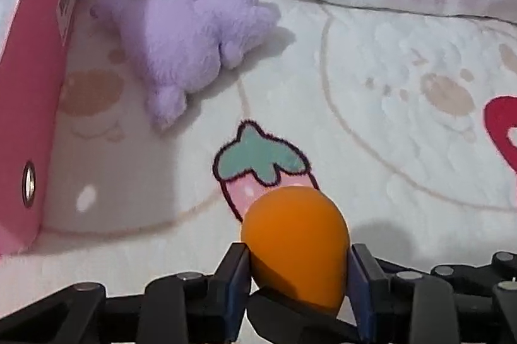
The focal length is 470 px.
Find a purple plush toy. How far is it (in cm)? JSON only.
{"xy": [178, 40], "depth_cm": 27.9}
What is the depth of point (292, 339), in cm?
13.7
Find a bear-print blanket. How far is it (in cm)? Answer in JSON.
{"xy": [455, 140], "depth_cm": 34.1}
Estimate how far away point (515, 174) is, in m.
0.34
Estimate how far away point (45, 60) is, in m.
0.23
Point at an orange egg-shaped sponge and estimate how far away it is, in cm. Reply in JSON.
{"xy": [294, 234], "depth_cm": 15.0}
